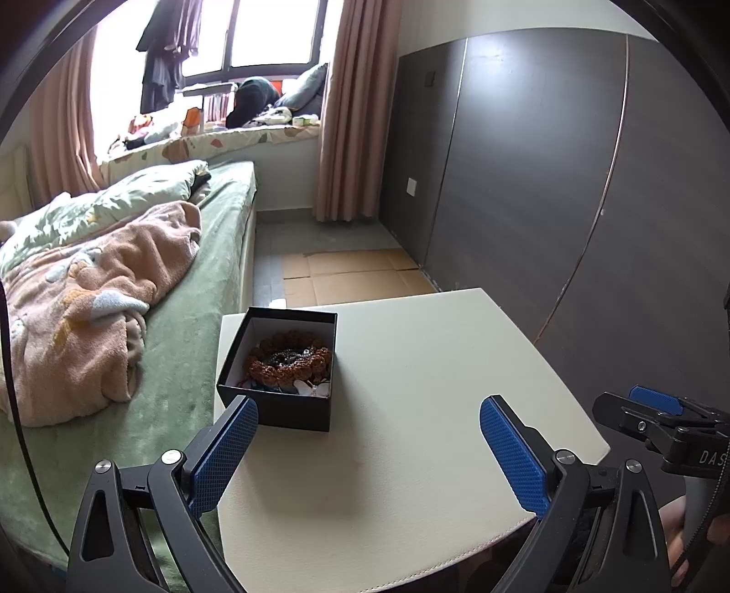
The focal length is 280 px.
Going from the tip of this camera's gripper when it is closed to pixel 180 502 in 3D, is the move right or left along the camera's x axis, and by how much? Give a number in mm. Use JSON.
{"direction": "left", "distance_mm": 44}

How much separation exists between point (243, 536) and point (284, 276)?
118.4 cm

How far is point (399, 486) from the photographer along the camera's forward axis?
0.723 ft

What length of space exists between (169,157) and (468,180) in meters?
1.633

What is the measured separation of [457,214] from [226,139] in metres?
1.354

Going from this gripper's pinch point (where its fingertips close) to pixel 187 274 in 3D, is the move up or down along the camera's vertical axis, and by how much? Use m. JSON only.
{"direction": "up", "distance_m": 0.113}

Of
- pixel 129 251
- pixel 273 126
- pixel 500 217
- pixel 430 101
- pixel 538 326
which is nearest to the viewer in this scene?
pixel 129 251

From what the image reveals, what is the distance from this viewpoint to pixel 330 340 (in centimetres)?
32.1

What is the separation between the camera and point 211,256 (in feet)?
1.639

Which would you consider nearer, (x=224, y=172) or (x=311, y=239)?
(x=224, y=172)

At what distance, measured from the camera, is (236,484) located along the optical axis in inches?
7.82

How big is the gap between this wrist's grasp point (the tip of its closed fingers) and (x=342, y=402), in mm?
169

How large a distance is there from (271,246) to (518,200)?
1.243 m

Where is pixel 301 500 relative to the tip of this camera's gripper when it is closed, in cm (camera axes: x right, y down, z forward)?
(-5.6, 12.2, 6.9)

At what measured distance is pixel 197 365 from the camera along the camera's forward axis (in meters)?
0.296

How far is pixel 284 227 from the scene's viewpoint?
1.663 metres

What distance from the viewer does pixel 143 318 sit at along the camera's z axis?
13.14 inches

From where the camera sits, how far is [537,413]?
0.939 ft

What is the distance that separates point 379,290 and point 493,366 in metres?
0.910

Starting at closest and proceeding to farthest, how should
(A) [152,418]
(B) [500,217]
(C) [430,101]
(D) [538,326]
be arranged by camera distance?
(A) [152,418], (D) [538,326], (B) [500,217], (C) [430,101]

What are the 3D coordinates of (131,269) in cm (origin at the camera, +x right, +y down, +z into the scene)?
(-40.0, -8.2, 34.6)

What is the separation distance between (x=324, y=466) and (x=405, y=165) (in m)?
1.547

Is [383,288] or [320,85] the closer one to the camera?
[383,288]

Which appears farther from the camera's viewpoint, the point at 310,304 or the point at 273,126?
the point at 273,126

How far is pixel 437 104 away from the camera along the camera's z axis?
99.0 cm

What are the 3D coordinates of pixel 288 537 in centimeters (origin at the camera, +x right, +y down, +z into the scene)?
(-6.5, 17.9, 17.1)

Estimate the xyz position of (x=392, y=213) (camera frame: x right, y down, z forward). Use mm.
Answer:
(154, -648, 1658)
